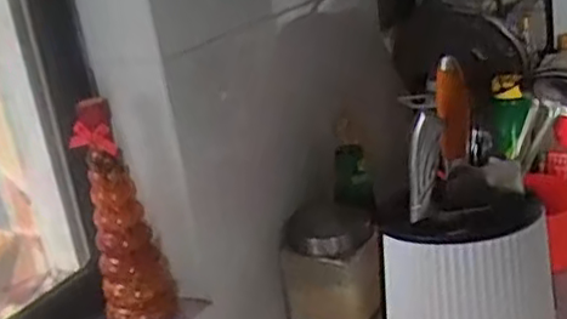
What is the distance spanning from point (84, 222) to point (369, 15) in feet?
2.110

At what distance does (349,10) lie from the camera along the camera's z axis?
128.7 cm

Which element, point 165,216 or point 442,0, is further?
point 442,0

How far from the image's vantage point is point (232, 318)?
34.28 inches

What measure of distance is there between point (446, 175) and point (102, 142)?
33.9cm

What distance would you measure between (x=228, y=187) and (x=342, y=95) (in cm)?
34.6

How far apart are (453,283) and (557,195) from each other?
0.385m

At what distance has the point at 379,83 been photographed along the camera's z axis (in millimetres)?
1374

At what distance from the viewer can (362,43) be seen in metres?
1.334

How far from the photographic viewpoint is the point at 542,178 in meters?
1.043

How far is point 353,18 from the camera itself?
1300 millimetres

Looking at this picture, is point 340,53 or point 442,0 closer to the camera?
point 442,0

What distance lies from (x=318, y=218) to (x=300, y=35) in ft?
1.593

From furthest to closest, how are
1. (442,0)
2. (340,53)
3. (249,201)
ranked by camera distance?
(249,201) → (340,53) → (442,0)

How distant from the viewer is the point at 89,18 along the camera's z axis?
0.773 meters

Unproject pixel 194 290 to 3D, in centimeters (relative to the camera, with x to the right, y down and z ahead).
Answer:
(-9.7, 14.4, 84.8)

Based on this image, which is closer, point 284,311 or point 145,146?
point 145,146

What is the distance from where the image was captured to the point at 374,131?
1426mm

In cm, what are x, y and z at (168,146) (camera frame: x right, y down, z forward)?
(-11.6, -1.3, 78.0)

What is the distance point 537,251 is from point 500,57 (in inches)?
20.08

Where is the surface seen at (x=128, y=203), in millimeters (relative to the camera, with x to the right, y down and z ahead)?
(-155, 44, 774)

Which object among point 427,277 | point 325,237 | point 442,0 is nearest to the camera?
point 427,277

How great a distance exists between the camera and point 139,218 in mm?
780
